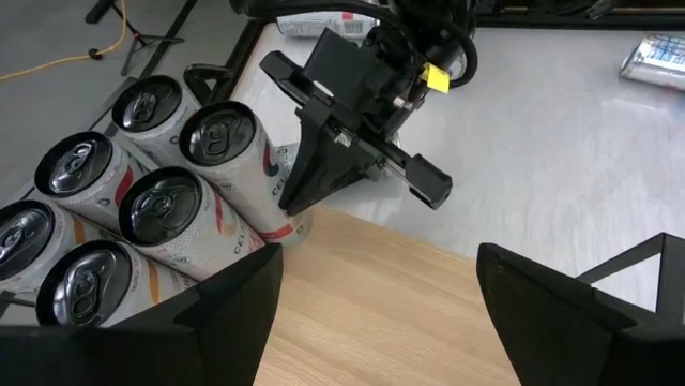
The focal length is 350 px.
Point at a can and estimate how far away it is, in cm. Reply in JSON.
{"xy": [182, 225], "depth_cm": 20.0}
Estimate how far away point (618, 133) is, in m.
0.409
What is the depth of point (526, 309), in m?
0.081
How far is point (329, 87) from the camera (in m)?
0.212
